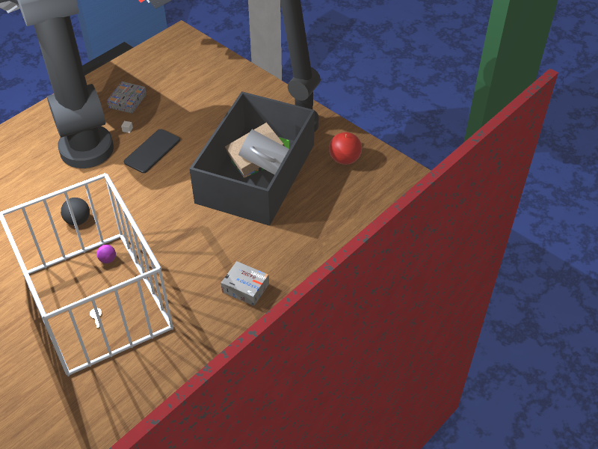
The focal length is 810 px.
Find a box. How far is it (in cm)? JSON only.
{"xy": [245, 283], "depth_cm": 178.6}
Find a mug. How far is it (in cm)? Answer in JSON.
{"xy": [263, 151], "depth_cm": 192.7}
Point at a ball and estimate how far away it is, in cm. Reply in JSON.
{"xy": [106, 254], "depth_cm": 183.8}
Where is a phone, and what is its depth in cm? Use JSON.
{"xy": [152, 150], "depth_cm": 210.1}
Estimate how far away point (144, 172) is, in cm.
205.6
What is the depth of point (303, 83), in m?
2.023
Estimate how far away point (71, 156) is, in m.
2.049
